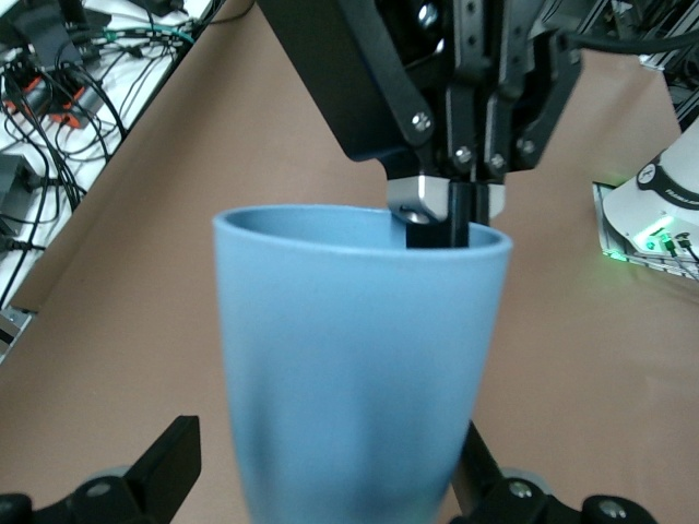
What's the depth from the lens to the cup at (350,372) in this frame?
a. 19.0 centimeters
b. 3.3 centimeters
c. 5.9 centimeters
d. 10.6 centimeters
d
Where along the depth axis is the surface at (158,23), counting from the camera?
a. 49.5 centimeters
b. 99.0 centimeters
b
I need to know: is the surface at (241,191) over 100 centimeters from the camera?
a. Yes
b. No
b
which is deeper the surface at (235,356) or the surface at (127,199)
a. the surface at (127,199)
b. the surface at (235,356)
a
